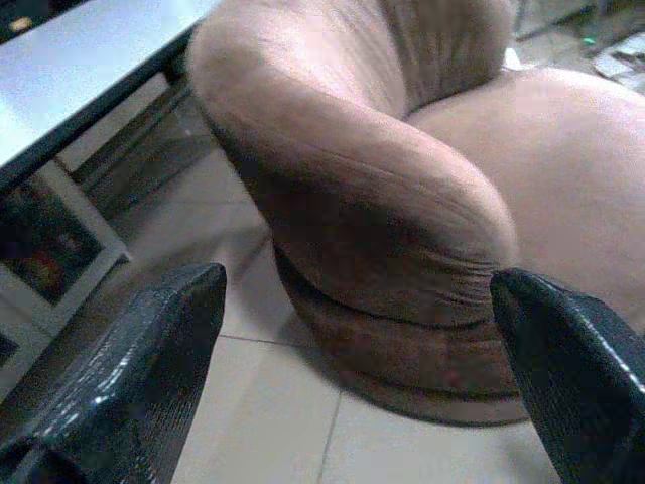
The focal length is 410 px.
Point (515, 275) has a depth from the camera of 9.4cm.
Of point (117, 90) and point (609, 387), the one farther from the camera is point (117, 90).
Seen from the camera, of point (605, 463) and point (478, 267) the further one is point (478, 267).
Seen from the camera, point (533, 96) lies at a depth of 81.3cm.
